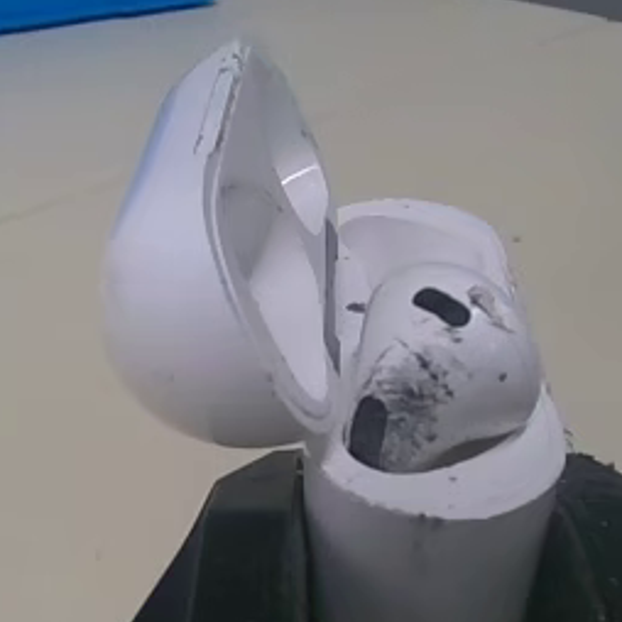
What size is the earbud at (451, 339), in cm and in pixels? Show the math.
Actual size ≈ 1.6 cm
Edges: (436, 467), (461, 268)
Size in pixels = √((461 - 436)² + (467 - 268)²) = 201 px
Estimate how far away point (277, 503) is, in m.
0.074
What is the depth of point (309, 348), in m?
0.073
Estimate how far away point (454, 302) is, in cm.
7.1
